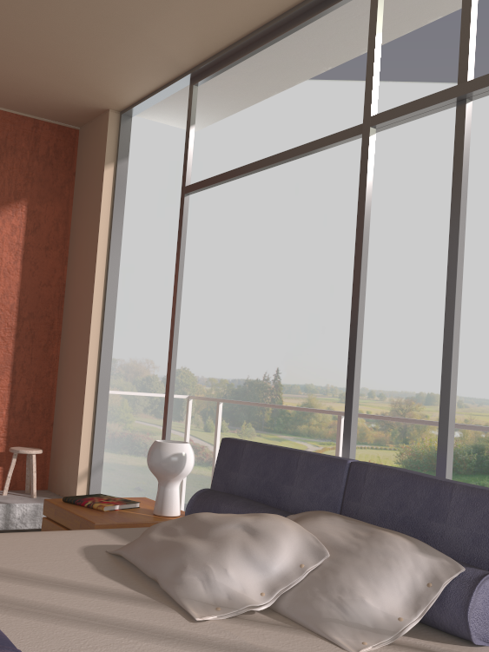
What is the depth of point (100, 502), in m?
3.725
